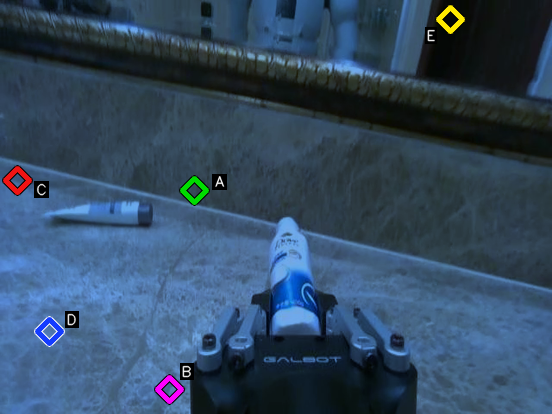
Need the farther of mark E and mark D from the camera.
mark E

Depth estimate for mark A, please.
16.7 in

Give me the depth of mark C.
16.0 in

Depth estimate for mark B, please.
7.4 in

